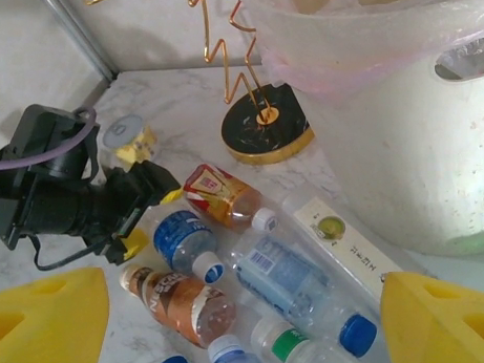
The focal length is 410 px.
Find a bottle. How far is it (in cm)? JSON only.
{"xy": [187, 306], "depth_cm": 40.7}
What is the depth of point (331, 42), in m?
0.238
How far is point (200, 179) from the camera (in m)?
0.529
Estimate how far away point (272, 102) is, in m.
0.640
